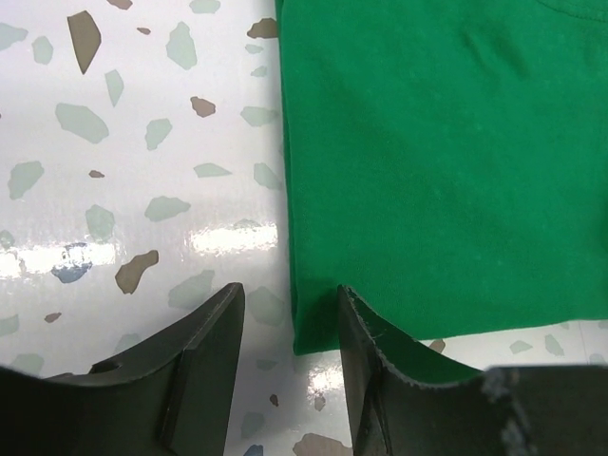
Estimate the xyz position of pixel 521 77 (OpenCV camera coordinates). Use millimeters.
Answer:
(122, -89, 212)

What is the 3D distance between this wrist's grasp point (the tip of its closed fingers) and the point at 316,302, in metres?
0.017

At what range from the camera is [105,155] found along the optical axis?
146 mm

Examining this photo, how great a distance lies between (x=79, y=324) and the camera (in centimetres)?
13.5

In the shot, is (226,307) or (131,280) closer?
(226,307)

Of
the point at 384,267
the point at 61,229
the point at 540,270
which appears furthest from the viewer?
the point at 540,270

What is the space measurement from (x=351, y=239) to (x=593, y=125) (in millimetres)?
180

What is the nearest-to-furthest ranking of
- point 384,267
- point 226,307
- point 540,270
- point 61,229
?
point 226,307 → point 61,229 → point 384,267 → point 540,270

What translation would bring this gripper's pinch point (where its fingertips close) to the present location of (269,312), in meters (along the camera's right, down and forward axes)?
(-0.009, 0.010, 0.009)

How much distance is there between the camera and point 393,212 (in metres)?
0.175

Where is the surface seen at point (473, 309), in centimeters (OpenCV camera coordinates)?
(8.0, 3.8, 18.0)

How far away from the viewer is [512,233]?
0.194 m

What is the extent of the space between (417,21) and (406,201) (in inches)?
3.83

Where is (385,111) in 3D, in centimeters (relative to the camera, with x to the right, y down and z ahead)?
(3.6, -5.8, 17.9)

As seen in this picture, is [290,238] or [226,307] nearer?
[226,307]

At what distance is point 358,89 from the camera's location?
17.7 centimetres

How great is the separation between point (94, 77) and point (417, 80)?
0.484ft

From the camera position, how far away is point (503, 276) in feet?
0.617

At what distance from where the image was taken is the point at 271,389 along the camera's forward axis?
153 millimetres

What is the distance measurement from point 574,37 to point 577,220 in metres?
0.116

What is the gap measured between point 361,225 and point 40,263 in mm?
127

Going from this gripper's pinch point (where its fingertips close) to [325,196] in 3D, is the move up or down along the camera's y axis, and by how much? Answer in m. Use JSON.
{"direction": "up", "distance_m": 0.040}

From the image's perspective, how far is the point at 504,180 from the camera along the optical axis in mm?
198

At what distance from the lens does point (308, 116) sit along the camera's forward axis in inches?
6.59

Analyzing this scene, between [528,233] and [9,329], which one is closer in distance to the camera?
[9,329]

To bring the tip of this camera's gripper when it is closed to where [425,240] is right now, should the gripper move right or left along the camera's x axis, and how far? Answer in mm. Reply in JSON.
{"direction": "right", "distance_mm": 63}
